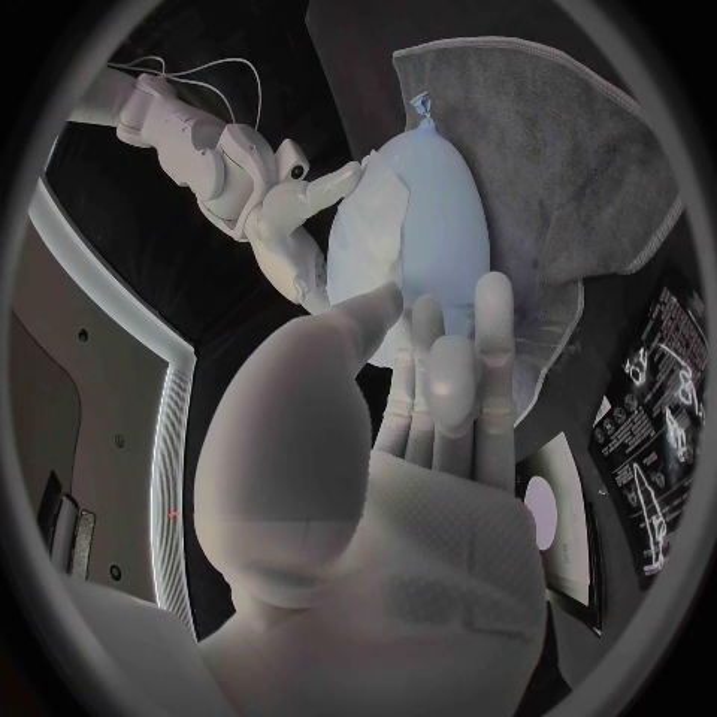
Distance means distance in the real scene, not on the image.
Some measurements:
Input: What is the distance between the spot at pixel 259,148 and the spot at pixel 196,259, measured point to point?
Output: ~110.7 centimeters
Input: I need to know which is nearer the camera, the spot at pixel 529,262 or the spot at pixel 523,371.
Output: The spot at pixel 529,262
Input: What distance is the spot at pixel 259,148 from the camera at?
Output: ~18.0 centimeters
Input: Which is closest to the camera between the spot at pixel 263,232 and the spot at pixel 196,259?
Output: The spot at pixel 263,232
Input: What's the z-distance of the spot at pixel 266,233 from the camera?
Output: ~20.6 centimeters
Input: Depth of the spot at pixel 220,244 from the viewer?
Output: ~88.6 centimeters
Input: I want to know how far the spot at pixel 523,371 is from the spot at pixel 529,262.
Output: ~10.5 centimeters
